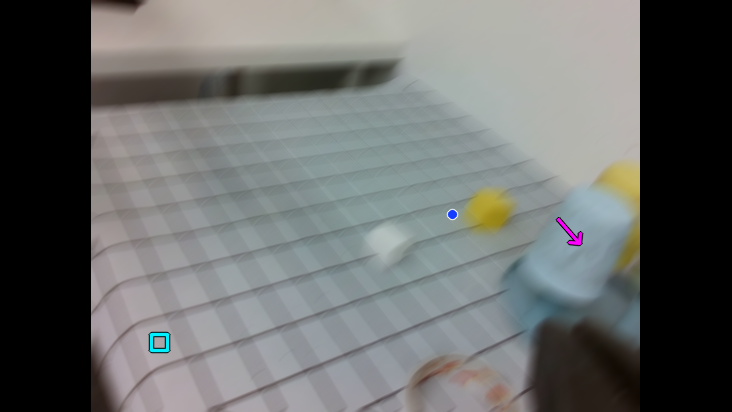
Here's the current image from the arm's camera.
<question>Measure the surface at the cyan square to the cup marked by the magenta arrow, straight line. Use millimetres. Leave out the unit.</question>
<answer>348</answer>
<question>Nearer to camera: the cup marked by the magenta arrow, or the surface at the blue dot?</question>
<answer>cup marked by the magenta arrow</answer>
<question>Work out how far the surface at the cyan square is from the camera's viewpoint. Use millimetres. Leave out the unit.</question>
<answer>409</answer>
